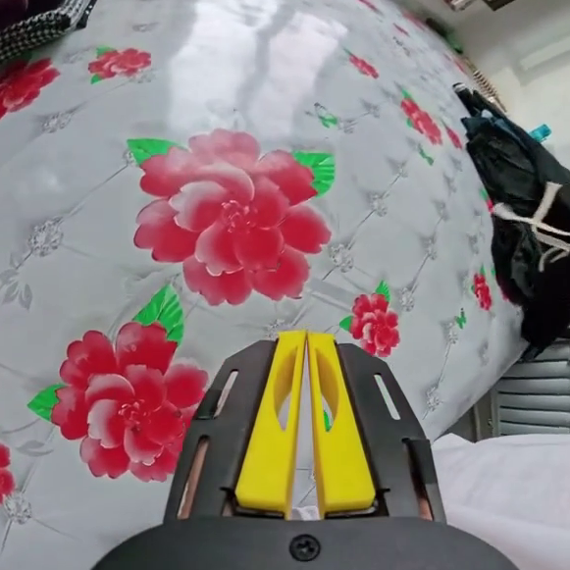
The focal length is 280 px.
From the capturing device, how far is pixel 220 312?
237mm

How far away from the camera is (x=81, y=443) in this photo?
0.529 feet

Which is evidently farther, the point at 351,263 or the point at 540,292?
the point at 540,292

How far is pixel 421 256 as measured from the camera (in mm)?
370

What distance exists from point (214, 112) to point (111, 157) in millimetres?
126

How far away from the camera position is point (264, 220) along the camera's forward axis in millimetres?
276

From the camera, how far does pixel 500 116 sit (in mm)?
686

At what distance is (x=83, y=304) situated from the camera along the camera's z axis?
193 mm

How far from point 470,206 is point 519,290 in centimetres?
24.6

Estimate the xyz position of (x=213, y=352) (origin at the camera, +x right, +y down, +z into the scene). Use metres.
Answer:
(-0.062, 0.056, 0.226)

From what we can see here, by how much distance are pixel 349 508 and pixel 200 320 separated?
199 mm

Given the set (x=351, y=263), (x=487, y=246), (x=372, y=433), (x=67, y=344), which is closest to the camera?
(x=372, y=433)

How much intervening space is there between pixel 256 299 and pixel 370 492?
209 mm

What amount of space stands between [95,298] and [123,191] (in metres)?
0.099

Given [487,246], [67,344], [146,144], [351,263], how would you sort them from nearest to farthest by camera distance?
[67,344] → [146,144] → [351,263] → [487,246]

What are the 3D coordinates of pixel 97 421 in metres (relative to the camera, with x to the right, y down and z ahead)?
(-0.152, 0.100, 0.173)

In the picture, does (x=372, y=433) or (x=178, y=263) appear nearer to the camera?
(x=372, y=433)

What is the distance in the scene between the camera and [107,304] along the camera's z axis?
20.1 cm

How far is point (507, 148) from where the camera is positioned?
632 mm

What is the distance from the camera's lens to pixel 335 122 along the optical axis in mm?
367

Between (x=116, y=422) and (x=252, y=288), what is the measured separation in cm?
16.5

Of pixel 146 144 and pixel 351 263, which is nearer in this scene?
pixel 146 144

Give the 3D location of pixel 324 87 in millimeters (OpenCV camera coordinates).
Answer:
(54, -320, 386)
